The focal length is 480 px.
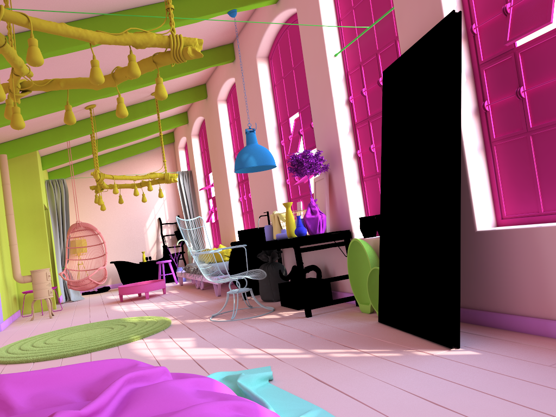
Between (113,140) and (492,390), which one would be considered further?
(113,140)

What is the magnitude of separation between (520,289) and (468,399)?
4.20 ft

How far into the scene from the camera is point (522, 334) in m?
3.19

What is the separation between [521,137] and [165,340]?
357 centimetres

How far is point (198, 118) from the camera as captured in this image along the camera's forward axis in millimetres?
10937

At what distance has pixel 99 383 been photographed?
6.50 feet

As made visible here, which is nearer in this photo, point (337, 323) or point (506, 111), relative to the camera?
point (506, 111)

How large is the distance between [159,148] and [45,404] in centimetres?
1239

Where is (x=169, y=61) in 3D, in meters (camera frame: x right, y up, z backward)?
(-0.83, 1.17, -3.70)

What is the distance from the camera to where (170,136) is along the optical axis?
13.6 m

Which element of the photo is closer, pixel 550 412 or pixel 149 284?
pixel 550 412

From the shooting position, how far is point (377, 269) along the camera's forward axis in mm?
4388

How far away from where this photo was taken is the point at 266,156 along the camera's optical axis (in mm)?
5734

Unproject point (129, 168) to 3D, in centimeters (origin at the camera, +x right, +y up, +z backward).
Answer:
(-411, 127, -1332)

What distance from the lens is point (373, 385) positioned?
261 centimetres

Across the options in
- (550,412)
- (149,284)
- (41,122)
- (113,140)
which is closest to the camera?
(550,412)

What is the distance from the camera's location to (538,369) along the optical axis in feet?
8.23

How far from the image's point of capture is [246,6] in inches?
236

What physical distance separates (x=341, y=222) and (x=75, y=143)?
752 centimetres

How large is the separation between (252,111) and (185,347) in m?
4.36

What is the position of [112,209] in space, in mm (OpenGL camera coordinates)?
(-4485, 129, -13063)

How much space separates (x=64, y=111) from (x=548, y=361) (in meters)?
7.87

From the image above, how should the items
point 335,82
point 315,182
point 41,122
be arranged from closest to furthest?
point 335,82
point 315,182
point 41,122
